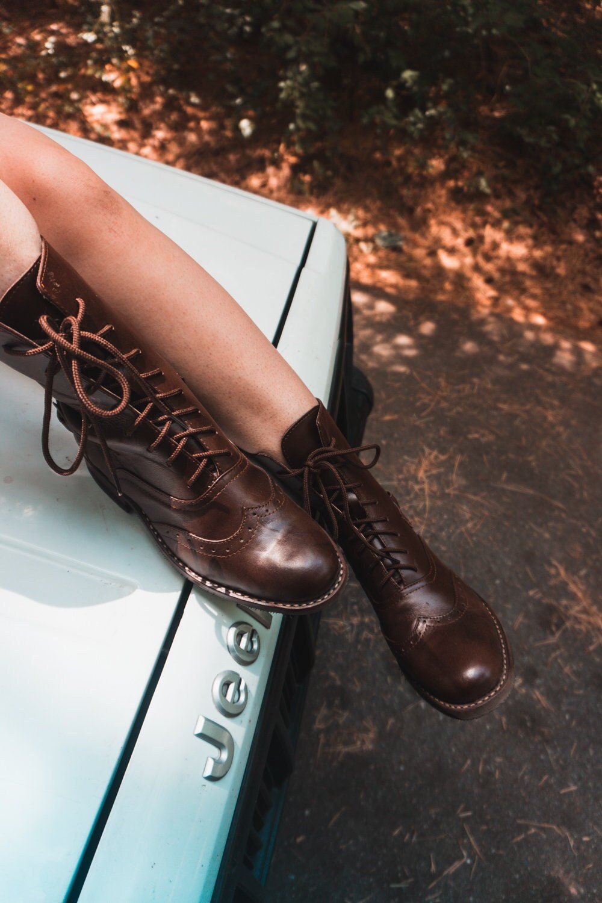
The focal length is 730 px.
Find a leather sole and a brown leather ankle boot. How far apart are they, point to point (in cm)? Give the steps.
Leather sole: pixel (207, 583), depth ≈ 48.3 cm
Brown leather ankle boot: pixel (401, 575), depth ≈ 57.8 cm
Difference across the image ≈ 14.1 cm
Depth difference = 57.8 − 48.3 = 9.5 cm
Total distance = √(difference across the image² + depth difference²) = √(14.1² + 9.5²) = 17.0 cm
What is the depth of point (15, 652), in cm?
42.9
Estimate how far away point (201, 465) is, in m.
0.511
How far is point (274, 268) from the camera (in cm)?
67.6
